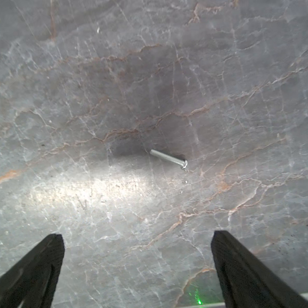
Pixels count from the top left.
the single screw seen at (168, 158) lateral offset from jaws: 0.025 m to the right
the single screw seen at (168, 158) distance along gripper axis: 0.068 m
